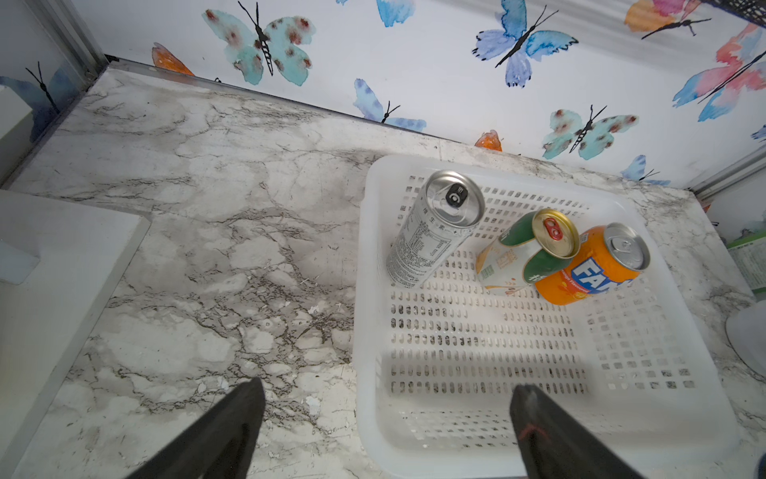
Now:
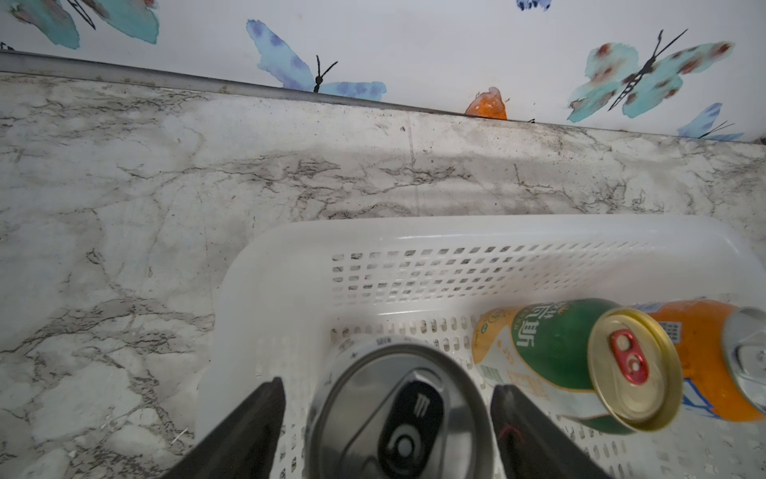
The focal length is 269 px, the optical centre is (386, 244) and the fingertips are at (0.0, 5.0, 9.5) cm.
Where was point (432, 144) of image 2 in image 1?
[453, 157]
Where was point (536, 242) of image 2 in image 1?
[511, 189]
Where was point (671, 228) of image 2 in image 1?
[587, 194]
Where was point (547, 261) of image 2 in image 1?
[520, 208]
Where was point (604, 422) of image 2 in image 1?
[541, 253]
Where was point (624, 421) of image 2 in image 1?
[552, 253]
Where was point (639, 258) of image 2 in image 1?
[574, 216]
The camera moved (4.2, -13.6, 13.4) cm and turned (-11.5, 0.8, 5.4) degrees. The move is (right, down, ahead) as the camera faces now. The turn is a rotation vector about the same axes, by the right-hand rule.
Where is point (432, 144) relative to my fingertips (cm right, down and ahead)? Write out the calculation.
Match in image 1: (453, 157)
Lens distortion: small, but non-square pixels can throw off triangulation
Estimated depth ≈ 29.0 cm
Right of the camera ≈ 4.9 cm
Down from the camera ≈ -10.1 cm
From the fingertips = (right, down, depth) - fingertips = (4.9, -10.1, 29.0) - (0.0, 5.0, 9.5) = (4.9, -15.1, 19.5) cm
Is that point where the fingertips would close? no
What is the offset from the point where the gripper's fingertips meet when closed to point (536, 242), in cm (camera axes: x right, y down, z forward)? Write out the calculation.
Match in image 1: (511, 189)
Lens distortion: small
Corrected for the turn = (511, 189) rotated by (11.5, -0.8, -5.4) degrees = (506, 118)
Disparity in y = 118 - 242 = -124 px
Pixels from centre = 118 - 244 = -126 px
Depth = (focal length × move down - pixels from centre × move ahead) / disparity = (269 × (-13.6) - (-126) × 13.4) / (-124) = (-3658.4 - (-1688.4)) / (-124) = -1970 / (-124) = 15.9 cm
Right of the camera = (x - centre x) × depth / focal length = (536 - 386) × 15.9 / 269 = 8.9 cm
Down from the camera = (y - centre y) × depth / focal length = (242 - 244) × 15.9 / 269 = -0.1 cm
From the fingertips = (right, down, depth) - fingertips = (8.9, -0.1, 15.9) - (0.0, 5.0, 9.5) = (8.9, -5.1, 6.4) cm
Is that point where the fingertips would close? no
